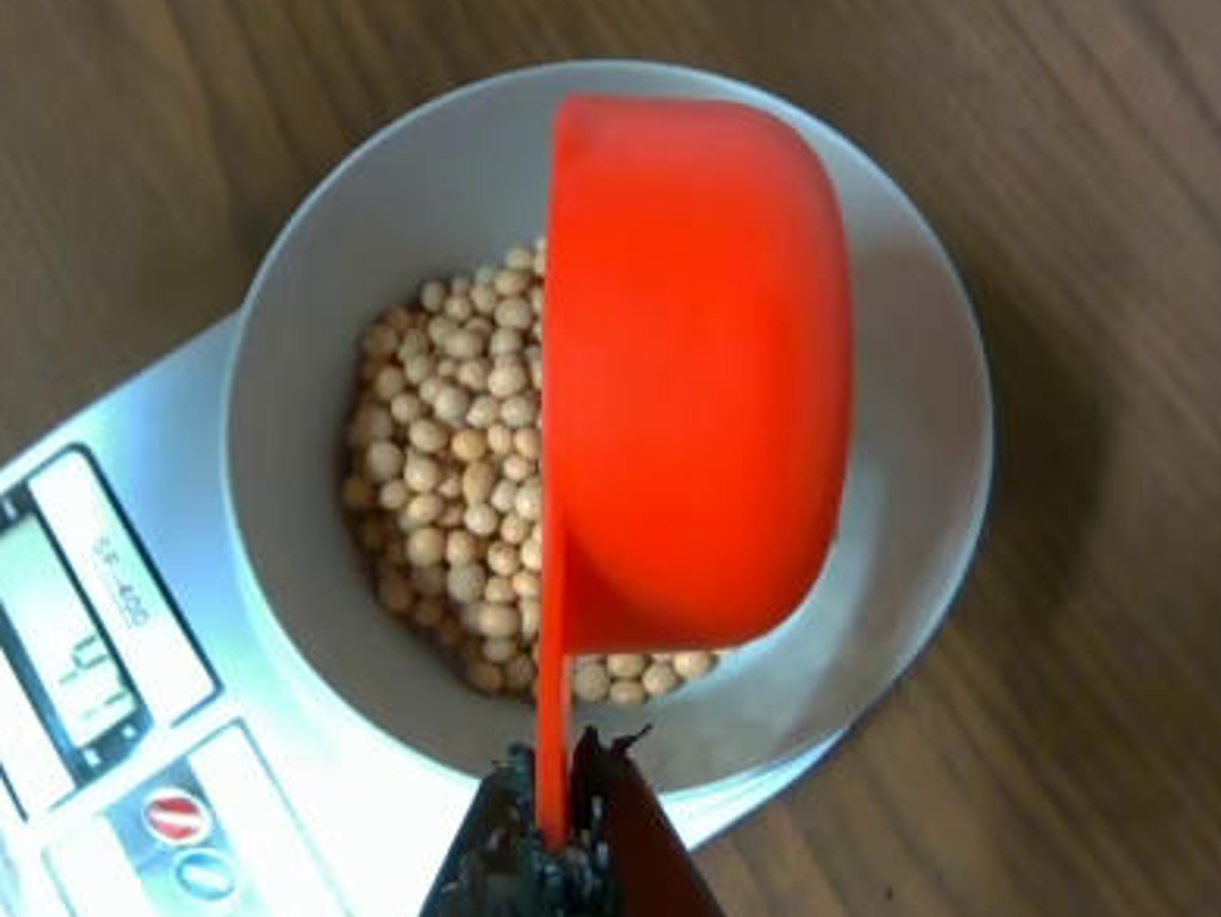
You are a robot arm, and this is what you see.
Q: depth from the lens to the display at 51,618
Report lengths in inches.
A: 8.9 in.
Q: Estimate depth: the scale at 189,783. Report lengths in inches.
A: 8.5 in.
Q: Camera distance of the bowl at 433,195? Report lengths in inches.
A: 7.2 in.
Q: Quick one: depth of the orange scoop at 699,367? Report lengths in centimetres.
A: 9.2 cm.
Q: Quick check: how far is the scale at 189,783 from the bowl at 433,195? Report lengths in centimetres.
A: 13.3 cm.
